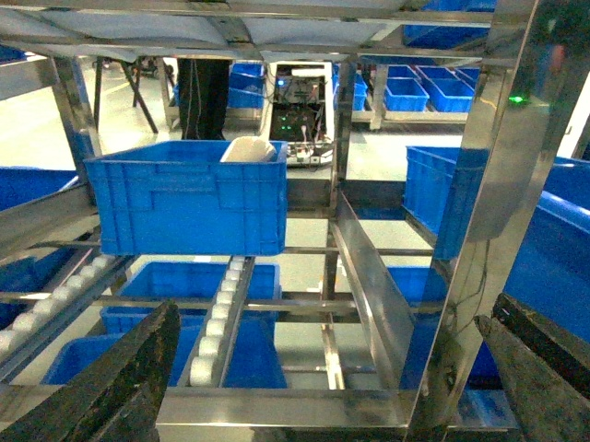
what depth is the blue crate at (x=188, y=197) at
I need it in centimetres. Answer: 60.0cm
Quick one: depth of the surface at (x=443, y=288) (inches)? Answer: 10.2in
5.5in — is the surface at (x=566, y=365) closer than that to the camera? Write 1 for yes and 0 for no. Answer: 1
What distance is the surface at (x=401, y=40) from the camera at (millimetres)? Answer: 859mm
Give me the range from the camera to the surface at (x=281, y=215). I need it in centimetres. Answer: 65.4cm
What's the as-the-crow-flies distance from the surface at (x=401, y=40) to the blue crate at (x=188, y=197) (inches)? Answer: 24.4in
